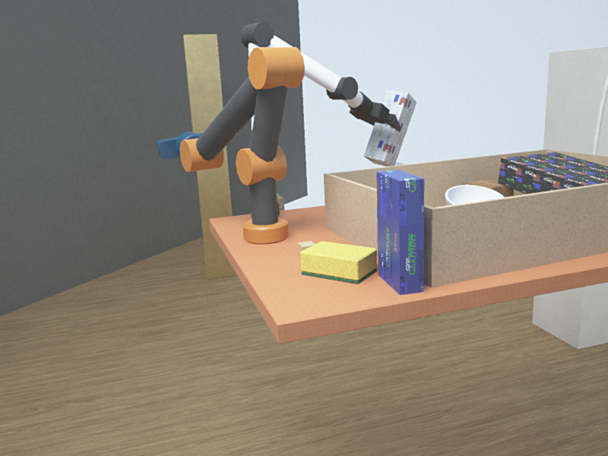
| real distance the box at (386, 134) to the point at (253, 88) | 0.59 meters |
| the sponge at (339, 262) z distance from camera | 0.84 meters |
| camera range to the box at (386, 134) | 1.48 meters |
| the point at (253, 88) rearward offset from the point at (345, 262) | 0.15 meters |
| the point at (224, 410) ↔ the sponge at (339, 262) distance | 1.55 meters |
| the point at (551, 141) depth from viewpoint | 2.52 meters |
